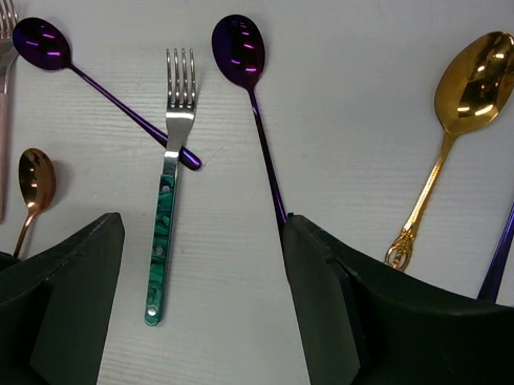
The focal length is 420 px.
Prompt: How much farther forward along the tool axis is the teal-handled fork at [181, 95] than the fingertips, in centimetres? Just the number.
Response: 17.9

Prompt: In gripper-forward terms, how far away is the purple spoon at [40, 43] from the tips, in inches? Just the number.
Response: 9.0

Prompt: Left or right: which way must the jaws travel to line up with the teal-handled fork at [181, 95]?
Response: left

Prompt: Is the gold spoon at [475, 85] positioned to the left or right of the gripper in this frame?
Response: right

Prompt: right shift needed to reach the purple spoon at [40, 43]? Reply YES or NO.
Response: NO

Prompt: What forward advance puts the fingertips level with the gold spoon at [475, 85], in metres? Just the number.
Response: 0.129

